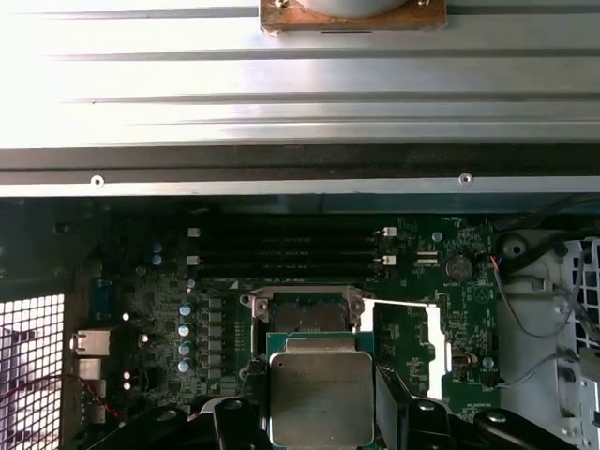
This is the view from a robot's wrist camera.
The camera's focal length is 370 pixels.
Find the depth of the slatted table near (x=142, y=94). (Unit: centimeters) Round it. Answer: 32 cm.
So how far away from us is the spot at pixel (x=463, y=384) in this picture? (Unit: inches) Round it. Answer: 11 in.
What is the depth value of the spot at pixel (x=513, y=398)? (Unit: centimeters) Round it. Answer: 29 cm.
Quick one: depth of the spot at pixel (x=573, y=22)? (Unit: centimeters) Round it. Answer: 31 cm.
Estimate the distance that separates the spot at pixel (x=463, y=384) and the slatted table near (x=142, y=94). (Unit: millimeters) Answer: 351 mm.
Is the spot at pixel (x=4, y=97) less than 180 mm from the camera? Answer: No.
